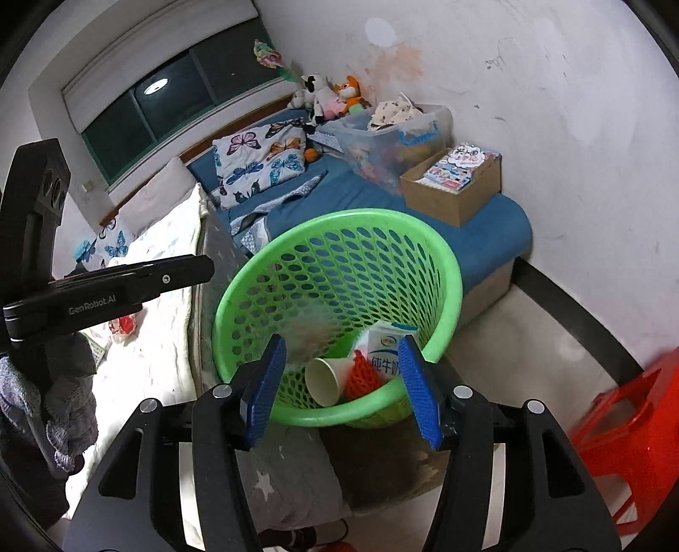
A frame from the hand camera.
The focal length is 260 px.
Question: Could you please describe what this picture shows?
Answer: A gripper with blue-tipped fingers faces a green perforated basket holding a cup, a carton and a red item, in a room with bedding, a blue couch and soft toys.

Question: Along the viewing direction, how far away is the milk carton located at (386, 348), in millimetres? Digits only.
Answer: 352

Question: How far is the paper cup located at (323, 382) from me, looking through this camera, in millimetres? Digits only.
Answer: 361

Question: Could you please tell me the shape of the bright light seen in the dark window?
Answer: The bright light looks oval.

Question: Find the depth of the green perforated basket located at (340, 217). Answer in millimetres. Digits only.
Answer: 344

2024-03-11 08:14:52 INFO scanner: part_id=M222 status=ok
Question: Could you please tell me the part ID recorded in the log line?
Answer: M222

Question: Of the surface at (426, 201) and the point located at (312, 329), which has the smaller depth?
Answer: point located at (312, 329)

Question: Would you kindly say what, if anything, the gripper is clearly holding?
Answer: Nothing that can be clearly seen.

